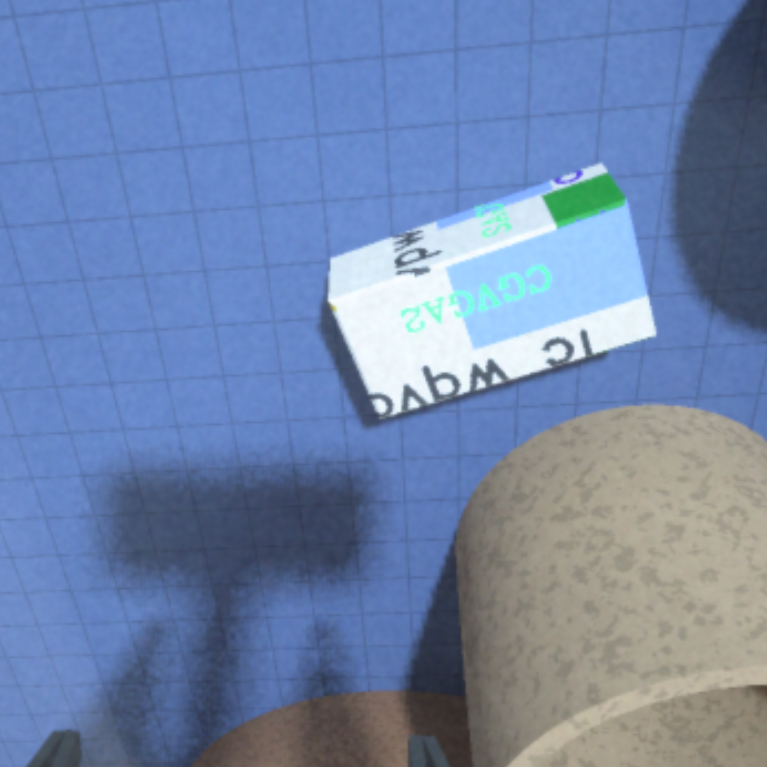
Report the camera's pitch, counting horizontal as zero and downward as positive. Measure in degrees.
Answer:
57°
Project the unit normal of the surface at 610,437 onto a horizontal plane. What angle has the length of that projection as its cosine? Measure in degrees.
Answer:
3°
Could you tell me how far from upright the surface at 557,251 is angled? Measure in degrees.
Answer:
90°
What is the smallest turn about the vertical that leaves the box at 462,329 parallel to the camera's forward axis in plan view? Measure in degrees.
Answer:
73°
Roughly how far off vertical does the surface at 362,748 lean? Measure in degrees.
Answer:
16°
